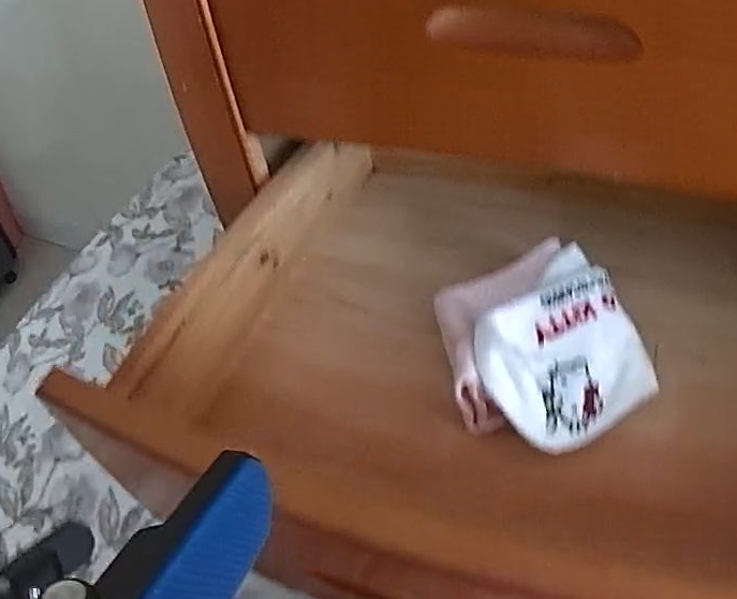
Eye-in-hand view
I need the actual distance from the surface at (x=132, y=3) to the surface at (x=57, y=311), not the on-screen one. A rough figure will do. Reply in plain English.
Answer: The real-world distance between the surface at (x=132, y=3) and the surface at (x=57, y=311) is approximately 49 centimeters.
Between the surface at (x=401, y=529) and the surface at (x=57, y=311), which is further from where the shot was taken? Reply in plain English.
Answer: Out of the surface at (x=57, y=311) and the surface at (x=401, y=529), the one further from the camera is the surface at (x=57, y=311).
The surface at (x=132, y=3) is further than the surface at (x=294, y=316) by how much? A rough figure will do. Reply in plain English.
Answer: Relative to the camera, the surface at (x=132, y=3) is deeper than the surface at (x=294, y=316) by 49 centimeters.
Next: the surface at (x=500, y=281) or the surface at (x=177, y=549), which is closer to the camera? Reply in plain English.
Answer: Of the surface at (x=177, y=549) and the surface at (x=500, y=281), the one nearer the lens is the surface at (x=177, y=549).
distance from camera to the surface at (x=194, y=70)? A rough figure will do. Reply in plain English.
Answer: The surface at (x=194, y=70) appears at a camera distance of 37 centimeters.
